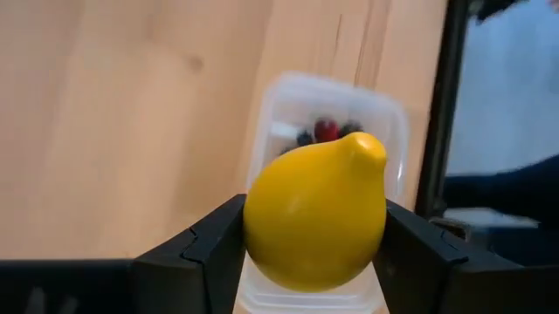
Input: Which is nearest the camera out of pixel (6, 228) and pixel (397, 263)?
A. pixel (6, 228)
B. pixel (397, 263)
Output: B
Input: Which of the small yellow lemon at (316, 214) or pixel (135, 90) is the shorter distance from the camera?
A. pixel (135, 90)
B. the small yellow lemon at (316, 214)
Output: B
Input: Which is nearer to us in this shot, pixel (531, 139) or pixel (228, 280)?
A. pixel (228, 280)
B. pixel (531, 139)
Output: A
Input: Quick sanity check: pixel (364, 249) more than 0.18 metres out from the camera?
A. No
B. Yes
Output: A
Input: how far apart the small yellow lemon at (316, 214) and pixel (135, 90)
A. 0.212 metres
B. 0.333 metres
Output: A
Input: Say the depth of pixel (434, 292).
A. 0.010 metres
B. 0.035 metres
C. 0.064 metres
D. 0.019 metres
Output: C
